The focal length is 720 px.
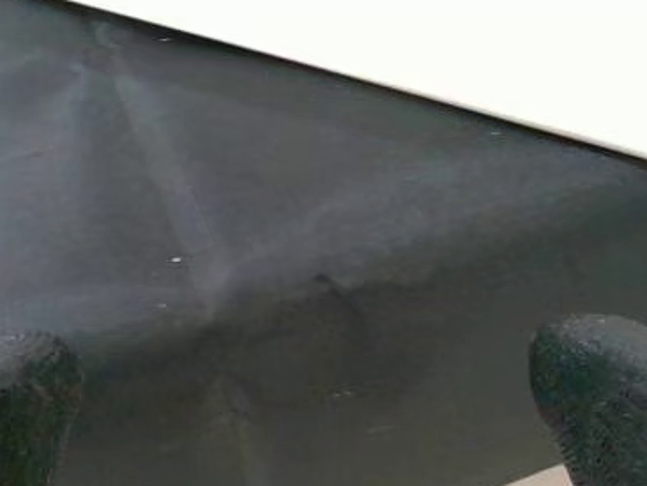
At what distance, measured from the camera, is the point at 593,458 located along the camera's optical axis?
8.9 cm

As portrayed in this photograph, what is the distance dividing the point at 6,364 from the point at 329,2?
102mm

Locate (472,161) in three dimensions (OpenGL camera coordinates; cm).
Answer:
(3.0, 1.6, -14.9)

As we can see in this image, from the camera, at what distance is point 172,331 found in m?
0.126

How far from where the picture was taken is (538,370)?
10.4cm

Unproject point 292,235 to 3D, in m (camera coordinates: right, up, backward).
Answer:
(-0.006, 0.001, -0.137)

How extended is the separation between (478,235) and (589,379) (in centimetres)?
5.3

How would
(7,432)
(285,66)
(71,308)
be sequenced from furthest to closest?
(285,66)
(71,308)
(7,432)

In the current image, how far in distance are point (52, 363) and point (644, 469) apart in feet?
0.230

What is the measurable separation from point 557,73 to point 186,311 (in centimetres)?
8.4

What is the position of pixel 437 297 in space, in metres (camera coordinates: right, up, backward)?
(0.022, -0.011, -0.143)

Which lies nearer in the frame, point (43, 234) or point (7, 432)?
point (7, 432)

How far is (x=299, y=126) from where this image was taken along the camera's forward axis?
6.02 inches

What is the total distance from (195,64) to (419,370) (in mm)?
84

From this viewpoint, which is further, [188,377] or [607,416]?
[188,377]

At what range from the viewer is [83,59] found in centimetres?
16.2

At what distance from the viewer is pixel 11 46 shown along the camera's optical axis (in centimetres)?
16.4

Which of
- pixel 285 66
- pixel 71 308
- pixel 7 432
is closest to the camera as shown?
pixel 7 432

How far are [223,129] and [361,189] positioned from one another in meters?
0.032

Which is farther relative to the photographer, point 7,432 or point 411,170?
point 411,170

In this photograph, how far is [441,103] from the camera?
0.157 metres

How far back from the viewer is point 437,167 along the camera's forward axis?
14.8 cm

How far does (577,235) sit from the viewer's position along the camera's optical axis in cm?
14.6
